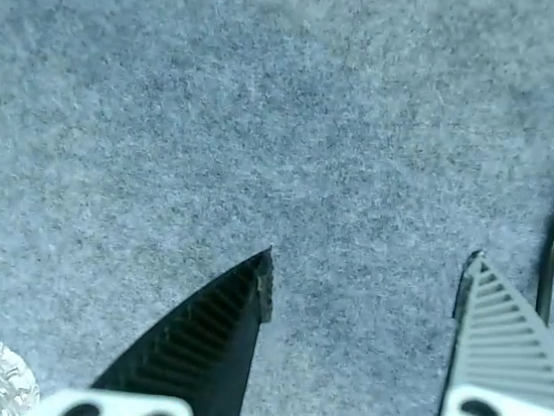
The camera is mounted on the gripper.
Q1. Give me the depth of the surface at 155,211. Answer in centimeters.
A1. Roughly 20.1 centimeters

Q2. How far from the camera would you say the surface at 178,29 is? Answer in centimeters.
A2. Roughly 17.8 centimeters

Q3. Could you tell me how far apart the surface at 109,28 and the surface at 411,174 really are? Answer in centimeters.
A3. Roughly 13.3 centimeters

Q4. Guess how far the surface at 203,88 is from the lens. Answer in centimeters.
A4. Roughly 18.0 centimeters

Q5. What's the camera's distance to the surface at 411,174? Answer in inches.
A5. Roughly 6.9 inches

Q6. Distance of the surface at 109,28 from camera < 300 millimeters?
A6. Yep

